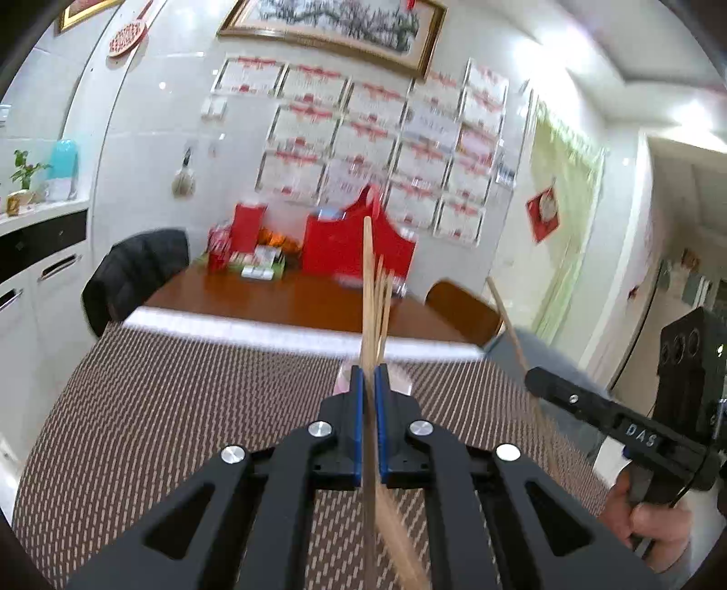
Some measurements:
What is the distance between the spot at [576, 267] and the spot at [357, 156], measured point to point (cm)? 186.8
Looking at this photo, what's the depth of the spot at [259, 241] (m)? 0.991
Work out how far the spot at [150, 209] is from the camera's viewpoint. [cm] 88.2
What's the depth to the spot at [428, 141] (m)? 1.109
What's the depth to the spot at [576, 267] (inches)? 68.9
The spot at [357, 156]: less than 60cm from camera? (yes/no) No.
